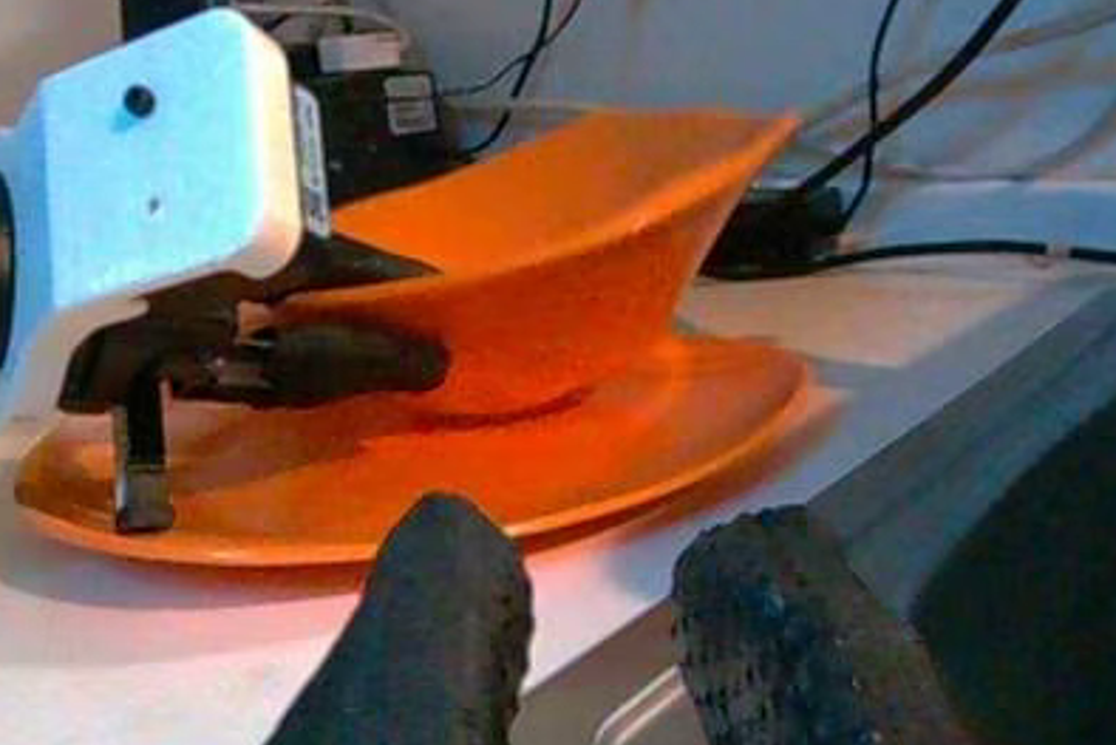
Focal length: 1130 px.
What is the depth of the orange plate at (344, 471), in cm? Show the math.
Actual size ≈ 20.5 cm
Edges: (29, 514), (790, 412)
Size in the image = √((790 - 29)² + (514 - 412)²) = 768 px
Distance from the camera = focal length × actual size / size in the image = 1130 × 20.5 / 768 = 30.2 cm
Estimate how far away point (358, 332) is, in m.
0.285
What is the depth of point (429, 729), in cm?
6.8
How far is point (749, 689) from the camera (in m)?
0.084
